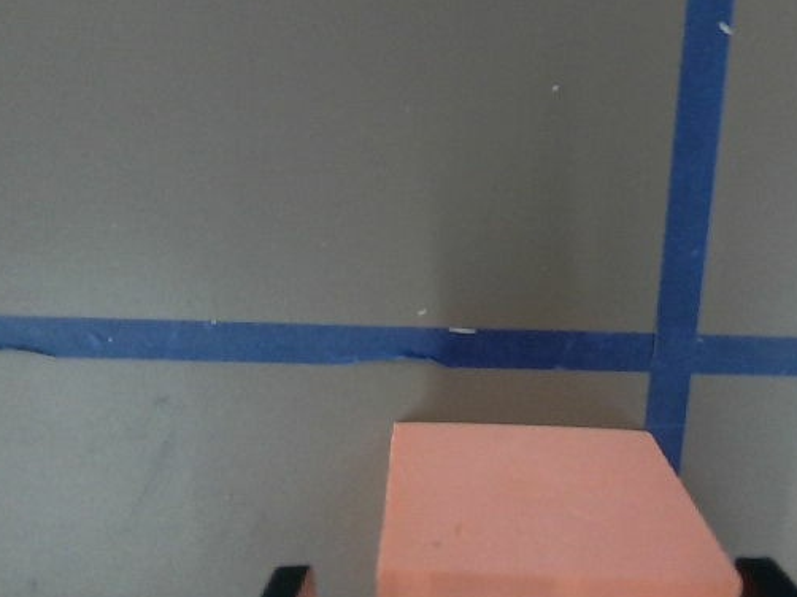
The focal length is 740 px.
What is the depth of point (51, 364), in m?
0.174
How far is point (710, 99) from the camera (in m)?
0.161
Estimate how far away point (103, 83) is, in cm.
15.8
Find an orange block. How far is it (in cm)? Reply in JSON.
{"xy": [551, 566], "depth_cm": 12.5}
